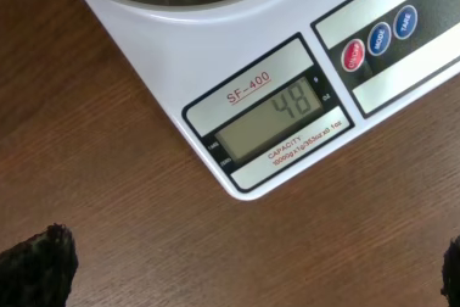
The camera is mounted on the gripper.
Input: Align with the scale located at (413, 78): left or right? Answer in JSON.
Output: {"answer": "right"}
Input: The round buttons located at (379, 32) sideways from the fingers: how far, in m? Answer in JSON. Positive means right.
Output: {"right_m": 0.054}
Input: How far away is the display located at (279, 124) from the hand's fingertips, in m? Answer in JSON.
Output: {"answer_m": 0.106}
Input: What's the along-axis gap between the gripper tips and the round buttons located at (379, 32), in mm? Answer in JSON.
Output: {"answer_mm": 115}
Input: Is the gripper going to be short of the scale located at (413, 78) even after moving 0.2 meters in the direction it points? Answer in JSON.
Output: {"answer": false}
